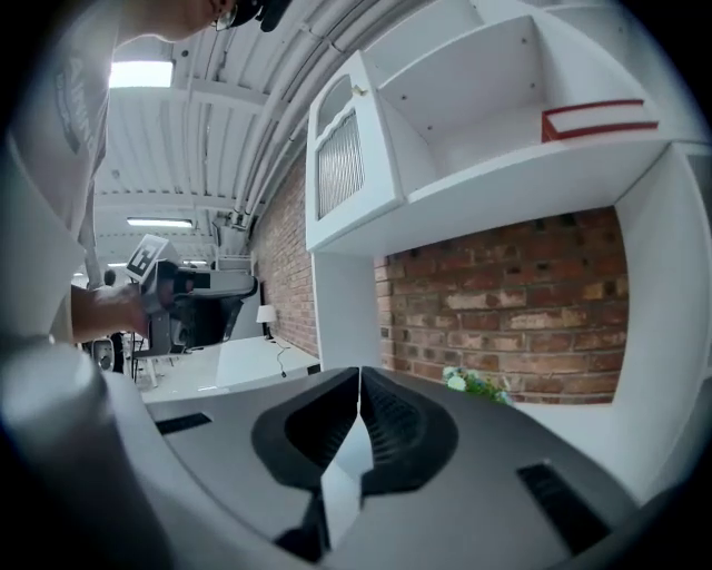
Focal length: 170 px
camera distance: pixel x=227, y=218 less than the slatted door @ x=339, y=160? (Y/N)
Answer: N
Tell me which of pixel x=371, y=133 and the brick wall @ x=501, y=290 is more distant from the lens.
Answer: Farther: the brick wall @ x=501, y=290
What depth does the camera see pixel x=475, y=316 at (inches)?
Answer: Approximately 16.3 inches.
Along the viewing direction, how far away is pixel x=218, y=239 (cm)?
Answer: That's 293.7 centimeters.
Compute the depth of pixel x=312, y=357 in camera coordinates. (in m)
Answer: It's about 1.059 meters away.
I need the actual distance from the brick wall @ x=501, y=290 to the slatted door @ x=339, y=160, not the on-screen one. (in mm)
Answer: Looks like 520 millimeters.
